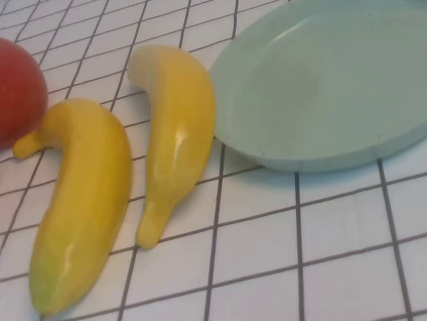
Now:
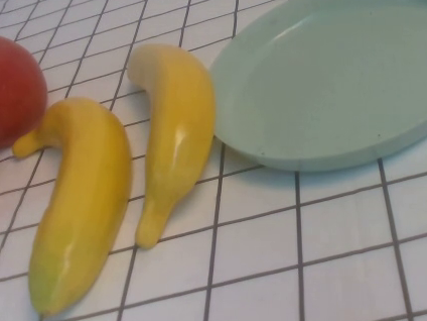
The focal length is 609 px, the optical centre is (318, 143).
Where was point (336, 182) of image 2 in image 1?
[336, 182]
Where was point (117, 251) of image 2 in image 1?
[117, 252]
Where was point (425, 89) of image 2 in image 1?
[424, 90]
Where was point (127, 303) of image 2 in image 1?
[127, 303]
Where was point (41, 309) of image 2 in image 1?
[42, 309]
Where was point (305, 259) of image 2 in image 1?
[305, 260]
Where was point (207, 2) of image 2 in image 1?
[207, 3]
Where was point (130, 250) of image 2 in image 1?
[130, 251]
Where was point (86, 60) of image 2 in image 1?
[86, 61]
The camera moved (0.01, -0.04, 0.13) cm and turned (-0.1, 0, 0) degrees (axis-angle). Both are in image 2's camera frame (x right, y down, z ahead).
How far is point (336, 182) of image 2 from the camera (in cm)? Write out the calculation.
Match in image 1: (336, 182)
Lens distortion: small
With the camera's turn undone = (336, 182) rotated by (0.1, 0, 0) degrees = (336, 181)
Disparity in y = 181 - 182 = -1 px, too small to triangulate
Depth ≈ 34.8 cm
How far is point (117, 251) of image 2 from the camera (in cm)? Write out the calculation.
Match in image 1: (117, 252)
Lens distortion: small
With the camera's turn undone = (117, 252) rotated by (0.1, 0, 0) degrees = (117, 251)
Disparity in x = 117 - 117 = 0 px, too small to triangulate
Depth ≈ 35.9 cm
